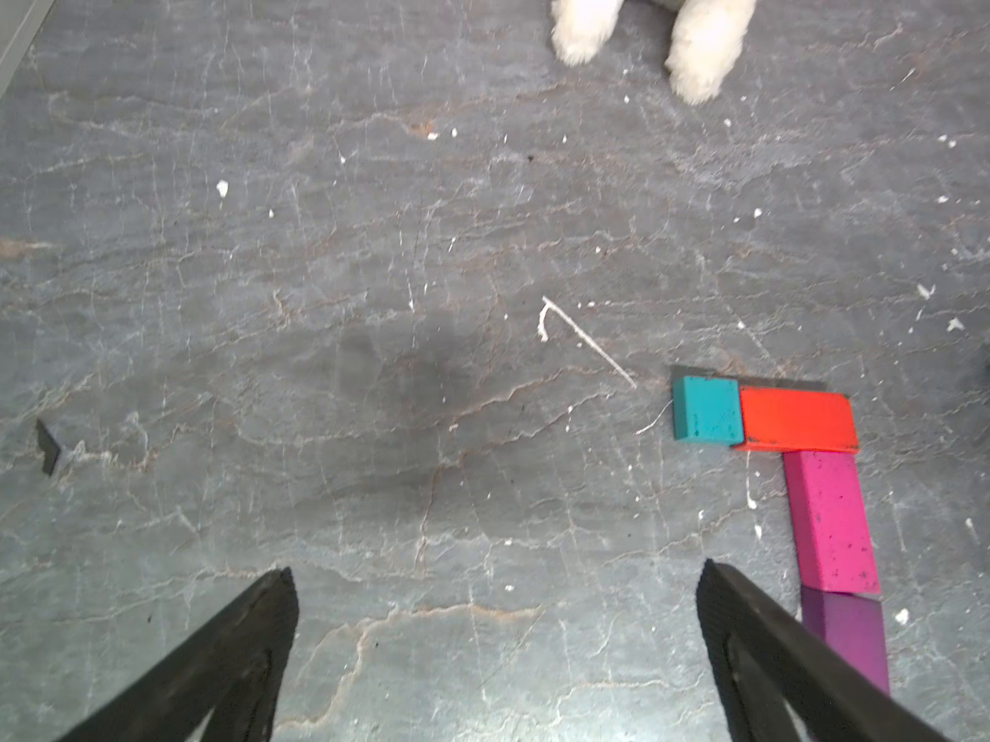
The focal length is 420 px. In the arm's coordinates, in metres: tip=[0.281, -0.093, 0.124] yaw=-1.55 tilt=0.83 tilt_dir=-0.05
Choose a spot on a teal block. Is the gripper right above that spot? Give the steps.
Teal block: pixel (706, 400)
Spot straight below the gripper: (479, 561)
Offset right in the image ≈ 0.116 m
Offset up in the image ≈ 0.072 m
Image right, in the arm's axes = (cos(yaw), sin(yaw)) = (cos(-1.55), sin(-1.55)) = (0.021, -1.000)
Image up, in the arm's axes = (-sin(yaw), cos(yaw)) = (1.000, 0.021)
Move = offset right · image right + offset up · image up = 0.116 · (0.021, -1.000) + 0.072 · (1.000, 0.021) = (0.074, -0.114) m
Goal = tip + move = (0.281, -0.093) + (0.074, -0.114) = (0.355, -0.207) m
Distance to move = √(0.074² + (-0.114)²) = 0.136 m
Lined up (within 0.02 m)? 0.136 ≥ 0.02, so no
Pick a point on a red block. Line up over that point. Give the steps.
Red block: pixel (794, 421)
Spot straight below the gripper: (479, 561)
Offset right in the image ≈ 0.160 m
Offset up in the image ≈ 0.062 m
Image right, in the arm's axes = (cos(yaw), sin(yaw)) = (cos(-1.55), sin(-1.55)) = (0.021, -1.000)
Image up, in the arm's axes = (-sin(yaw), cos(yaw)) = (1.000, 0.021)
Move = offset right · image right + offset up · image up = 0.160 · (0.021, -1.000) + 0.062 · (1.000, 0.021) = (0.065, -0.159) m
Goal = tip + move = (0.281, -0.093) + (0.065, -0.159) = (0.346, -0.252) m
Distance to move = √(0.065² + (-0.159)²) = 0.172 m
Lined up already (within 0.02 m)? 0.172 ≥ 0.02, so no
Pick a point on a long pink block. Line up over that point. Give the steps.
Long pink block: pixel (831, 530)
Spot straight below the gripper: (479, 561)
Offset right in the image ≈ 0.169 m
Offset up in the image ≈ 0.011 m
Image right, in the arm's axes = (cos(yaw), sin(yaw)) = (cos(-1.55), sin(-1.55)) = (0.021, -1.000)
Image up, in the arm's axes = (-sin(yaw), cos(yaw)) = (1.000, 0.021)
Move = offset right · image right + offset up · image up = 0.169 · (0.021, -1.000) + 0.011 · (1.000, 0.021) = (0.015, -0.169) m
Goal = tip + move = (0.281, -0.093) + (0.015, -0.169) = (0.296, -0.262) m
Distance to move = √(0.015² + (-0.169)²) = 0.170 m
Lined up already (within 0.02 m)? 0.170 ≥ 0.02, so no
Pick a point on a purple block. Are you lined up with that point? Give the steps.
Purple block: pixel (844, 619)
Spot straight below the gripper: (479, 561)
Offset right in the image ≈ 0.167 m
Offset up in the image ≈ -0.023 m
Image right, in the arm's axes = (cos(yaw), sin(yaw)) = (cos(-1.55), sin(-1.55)) = (0.021, -1.000)
Image up, in the arm's axes = (-sin(yaw), cos(yaw)) = (1.000, 0.021)
Move = offset right · image right + offset up · image up = 0.167 · (0.021, -1.000) + (-0.023) · (1.000, 0.021) = (-0.019, -0.167) m
Goal = tip + move = (0.281, -0.093) + (-0.019, -0.167) = (0.262, -0.260) m
Distance to move = √((-0.019)² + (-0.167)²) = 0.168 m
Lined up (within 0.02 m)? 0.168 ≥ 0.02, so no
